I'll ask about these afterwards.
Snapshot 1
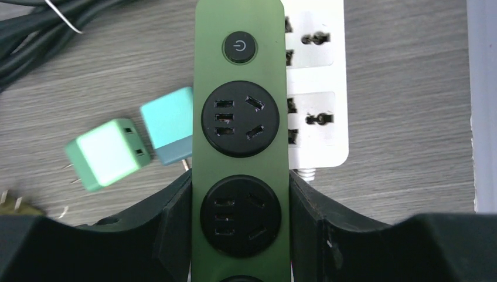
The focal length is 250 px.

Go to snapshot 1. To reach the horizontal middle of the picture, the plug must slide right.
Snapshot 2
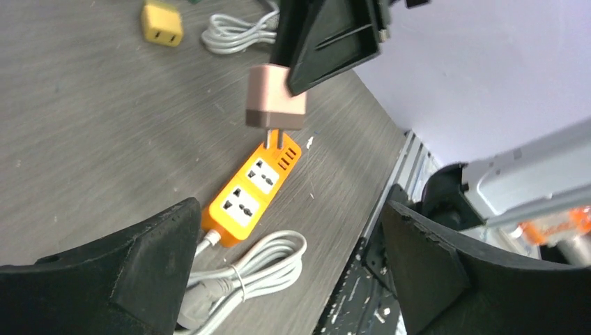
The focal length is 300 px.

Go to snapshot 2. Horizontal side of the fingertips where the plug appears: left
